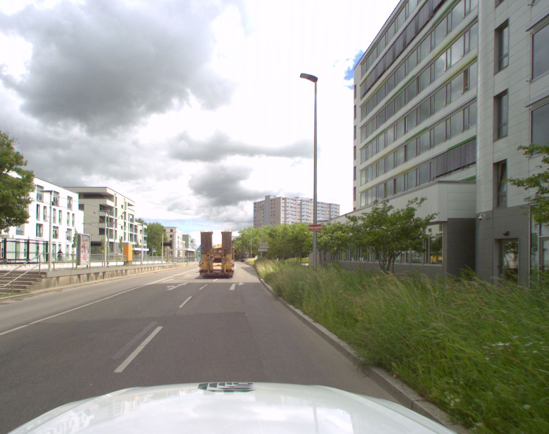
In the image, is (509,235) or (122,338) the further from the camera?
(509,235)

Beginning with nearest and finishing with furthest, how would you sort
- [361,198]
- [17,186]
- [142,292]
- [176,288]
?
1. [142,292]
2. [176,288]
3. [17,186]
4. [361,198]

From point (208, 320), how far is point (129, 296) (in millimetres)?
6354

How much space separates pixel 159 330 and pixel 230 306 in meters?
3.95

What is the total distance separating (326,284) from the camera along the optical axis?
1016cm

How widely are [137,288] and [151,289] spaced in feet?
3.27

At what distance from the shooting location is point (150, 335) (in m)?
6.20

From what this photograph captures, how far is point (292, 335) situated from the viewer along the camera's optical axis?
6.60 meters

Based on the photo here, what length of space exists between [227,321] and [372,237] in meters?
8.03

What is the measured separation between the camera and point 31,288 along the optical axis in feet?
43.6

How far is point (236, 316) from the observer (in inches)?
341

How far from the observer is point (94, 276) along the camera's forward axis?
65.2ft

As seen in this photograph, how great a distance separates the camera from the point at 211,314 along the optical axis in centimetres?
881

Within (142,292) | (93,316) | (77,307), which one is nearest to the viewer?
(93,316)

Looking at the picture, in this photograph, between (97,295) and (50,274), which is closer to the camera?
(97,295)

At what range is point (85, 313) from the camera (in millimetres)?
8616

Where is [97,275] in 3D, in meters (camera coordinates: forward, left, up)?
(20.32, 11.58, -3.67)

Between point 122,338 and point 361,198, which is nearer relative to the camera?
point 122,338

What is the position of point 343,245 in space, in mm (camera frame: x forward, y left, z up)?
(23955, -4422, -2005)

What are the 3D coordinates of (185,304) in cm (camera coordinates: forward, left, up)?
(1053, 293, -282)

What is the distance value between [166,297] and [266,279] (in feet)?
22.6

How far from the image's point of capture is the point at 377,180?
50.3 meters

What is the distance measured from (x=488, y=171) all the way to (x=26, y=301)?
72.3 ft
